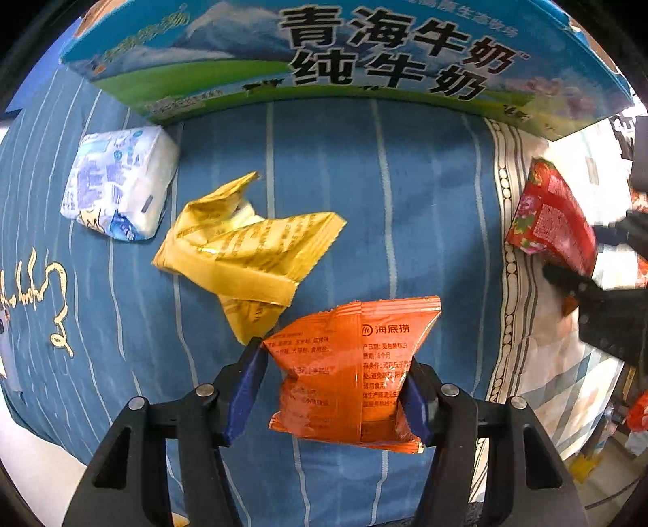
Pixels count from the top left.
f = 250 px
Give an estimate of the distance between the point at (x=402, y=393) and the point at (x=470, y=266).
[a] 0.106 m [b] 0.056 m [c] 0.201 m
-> [a]
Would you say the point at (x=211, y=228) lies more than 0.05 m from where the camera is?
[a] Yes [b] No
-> [a]
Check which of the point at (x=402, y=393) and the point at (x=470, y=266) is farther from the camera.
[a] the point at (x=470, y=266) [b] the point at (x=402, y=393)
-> [a]
